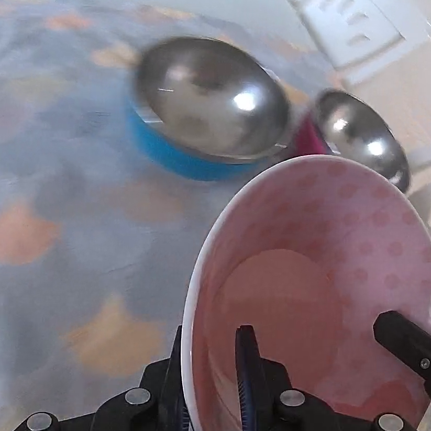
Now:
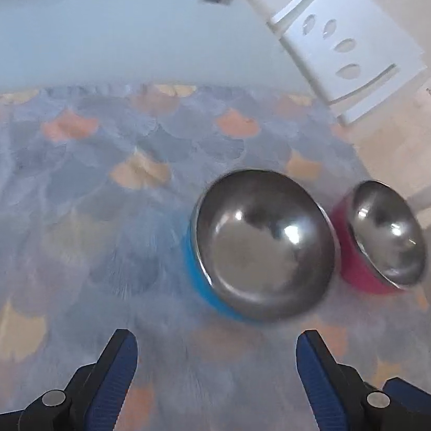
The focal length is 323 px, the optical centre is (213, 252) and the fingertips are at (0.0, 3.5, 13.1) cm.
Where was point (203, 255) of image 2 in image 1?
[139, 97]
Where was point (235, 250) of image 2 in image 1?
[178, 106]
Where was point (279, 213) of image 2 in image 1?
[230, 83]
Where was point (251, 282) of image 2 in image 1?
[191, 133]
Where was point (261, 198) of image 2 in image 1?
[213, 65]
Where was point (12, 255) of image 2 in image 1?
out of view
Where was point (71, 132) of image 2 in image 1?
[66, 25]
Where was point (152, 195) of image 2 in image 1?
[121, 73]
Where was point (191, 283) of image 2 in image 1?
[133, 141]
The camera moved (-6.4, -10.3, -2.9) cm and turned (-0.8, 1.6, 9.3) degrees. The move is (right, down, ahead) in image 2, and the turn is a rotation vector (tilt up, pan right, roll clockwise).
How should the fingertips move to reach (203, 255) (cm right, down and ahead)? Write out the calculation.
In image 1: (139, 97)
Lens distortion: too large to triangulate
Depth ≈ 23.0 cm
Right of the camera = (x - centre x) · depth / focal length = (203 - 213) · 23.0 / 323 = -0.7 cm
Down from the camera = (y - centre y) · depth / focal length = (255 - 252) · 23.0 / 323 = 0.2 cm
Offset = (right, down, depth) - fingertips = (-0.7, 0.2, 23.0) - (0.0, 3.5, 13.1) = (-0.7, -3.3, 9.9) cm
If I closed now, would that point be between the fingertips? no
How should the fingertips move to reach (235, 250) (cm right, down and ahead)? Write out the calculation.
In image 1: (178, 106)
Lens distortion: large, but it has little effect on this depth
With the camera's turn undone = (178, 106) rotated by (0.8, -1.6, -9.3) degrees = (145, 108)
Shift in y = 108 - 250 = -142 px
Pixels from centre = 108 - 252 = -144 px
Depth = (focal length · move down - pixels from centre · move ahead) / shift = (323 · (-10.3) - (-144) · (-2.9)) / (-142) = (-3326.9 - 417.6) / (-142) = -3744.5 / (-142) = 26.4 cm
Right of the camera = (x - centre x) · depth / focal length = (235 - 213) · 26.4 / 323 = 1.8 cm
Down from the camera = (y - centre y) · depth / focal length = (250 - 252) · 26.4 / 323 = -0.2 cm
Offset = (right, down, depth) - fingertips = (1.8, -0.2, 26.4) - (0.0, 3.5, 13.1) = (1.8, -3.7, 13.3) cm
If I closed now, would that point be between the fingertips? no
